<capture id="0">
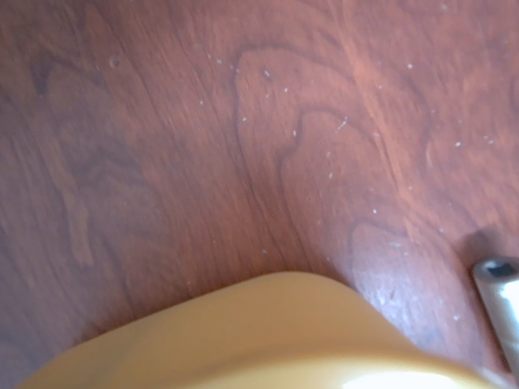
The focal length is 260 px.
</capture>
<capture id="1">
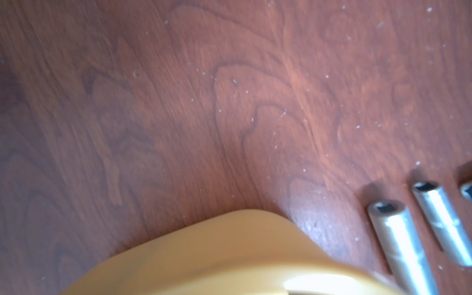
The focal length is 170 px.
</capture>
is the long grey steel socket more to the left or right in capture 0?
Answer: right
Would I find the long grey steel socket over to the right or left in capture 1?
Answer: right
